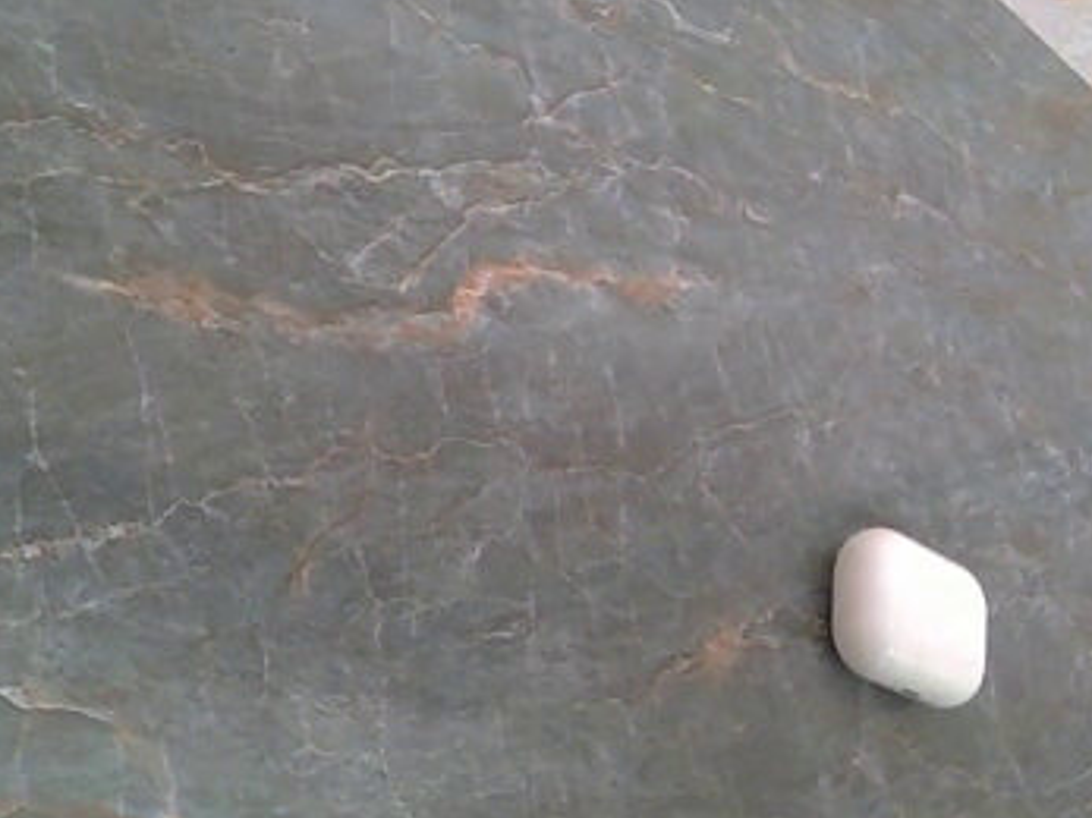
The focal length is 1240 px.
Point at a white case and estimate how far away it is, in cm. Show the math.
Pixel: (911, 618)
Edges: (909, 536), (909, 696)
Size in the image = 696 - 536 = 160 px
Real size: about 4.6 cm
Depth = focal length * real size / size in the image = 1240 * 4.6 / 160 = 35.6 cm
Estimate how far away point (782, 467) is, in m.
0.363
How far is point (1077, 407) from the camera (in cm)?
49.9
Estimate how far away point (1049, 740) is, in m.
0.419
